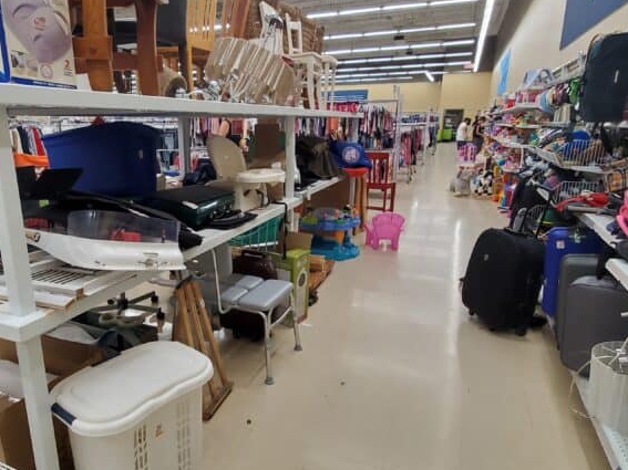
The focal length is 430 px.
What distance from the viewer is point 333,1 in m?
12.4

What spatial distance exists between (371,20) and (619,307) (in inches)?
583

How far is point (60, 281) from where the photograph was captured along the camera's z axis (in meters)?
1.09

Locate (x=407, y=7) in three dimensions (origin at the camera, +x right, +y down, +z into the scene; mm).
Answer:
(2439, -6403, 12689)

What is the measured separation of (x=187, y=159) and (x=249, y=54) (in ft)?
4.29

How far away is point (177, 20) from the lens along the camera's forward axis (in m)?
2.07

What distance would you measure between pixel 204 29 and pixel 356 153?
214 cm

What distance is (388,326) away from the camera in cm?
305

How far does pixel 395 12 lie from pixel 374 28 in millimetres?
2493

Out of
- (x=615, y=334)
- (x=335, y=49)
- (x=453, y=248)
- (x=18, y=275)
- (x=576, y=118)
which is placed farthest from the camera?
(x=335, y=49)

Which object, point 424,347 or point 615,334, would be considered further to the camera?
point 424,347

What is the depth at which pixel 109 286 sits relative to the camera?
1.10 meters

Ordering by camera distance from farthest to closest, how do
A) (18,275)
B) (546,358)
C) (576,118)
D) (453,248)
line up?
(453,248), (576,118), (546,358), (18,275)

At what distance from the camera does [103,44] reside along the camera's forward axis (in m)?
1.26

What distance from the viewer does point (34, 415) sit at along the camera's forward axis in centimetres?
104

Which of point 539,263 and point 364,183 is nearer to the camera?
point 539,263

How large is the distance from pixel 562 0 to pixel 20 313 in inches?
317

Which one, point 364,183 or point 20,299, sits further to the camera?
point 364,183

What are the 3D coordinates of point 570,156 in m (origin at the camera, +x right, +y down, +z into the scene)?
(1.96, -0.62, 3.78)

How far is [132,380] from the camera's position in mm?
1215

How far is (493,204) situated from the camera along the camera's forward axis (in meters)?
8.04

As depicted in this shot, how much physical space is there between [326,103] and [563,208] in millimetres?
2038

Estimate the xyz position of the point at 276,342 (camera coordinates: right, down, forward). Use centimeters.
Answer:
(-26, 67, 269)
